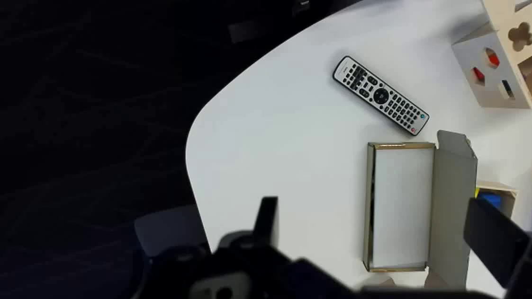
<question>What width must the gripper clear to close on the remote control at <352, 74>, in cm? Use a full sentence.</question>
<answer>In reality, the remote control at <352, 74> is 4.8 centimeters wide.</answer>
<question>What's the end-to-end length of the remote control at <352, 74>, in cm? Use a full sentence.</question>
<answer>A ruler laid along the remote control at <352, 74> would read about 20.5 centimeters.</answer>
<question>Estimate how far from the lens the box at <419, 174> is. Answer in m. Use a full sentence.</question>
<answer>Along the camera's viewing axis, the box at <419, 174> is 0.670 meters out.</answer>
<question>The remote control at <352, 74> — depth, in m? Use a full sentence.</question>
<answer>The remote control at <352, 74> appears at a camera distance of 0.649 meters.</answer>
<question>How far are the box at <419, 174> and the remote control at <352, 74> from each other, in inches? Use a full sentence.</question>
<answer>The distance of the box at <419, 174> from the remote control at <352, 74> is about 9.0 inches.</answer>
